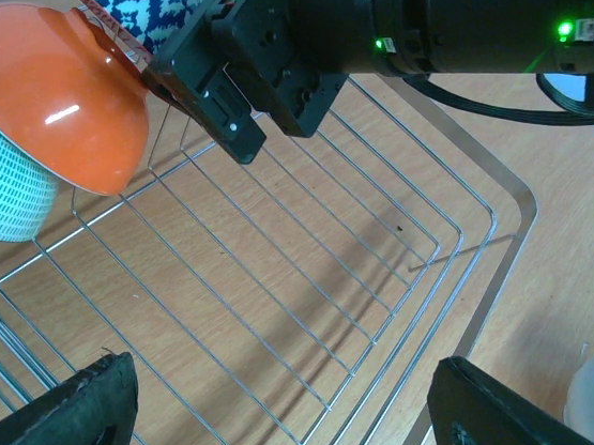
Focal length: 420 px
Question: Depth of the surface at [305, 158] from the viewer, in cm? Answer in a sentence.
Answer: From where the picture was taken, the surface at [305, 158] is about 39.5 cm away.

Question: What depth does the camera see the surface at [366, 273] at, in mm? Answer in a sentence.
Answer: The surface at [366, 273] sits 359 mm from the camera.

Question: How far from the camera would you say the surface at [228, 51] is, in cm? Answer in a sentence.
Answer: Measured from the camera, the surface at [228, 51] is 16.0 cm away.

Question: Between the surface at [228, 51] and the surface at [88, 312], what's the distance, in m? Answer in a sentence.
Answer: A string stretched from the surface at [228, 51] to the surface at [88, 312] would measure 0.195 m.

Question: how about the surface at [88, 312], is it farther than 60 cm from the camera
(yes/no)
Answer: No

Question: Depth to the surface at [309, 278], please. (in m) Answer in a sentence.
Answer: Along the camera's viewing axis, the surface at [309, 278] is 0.334 m out.

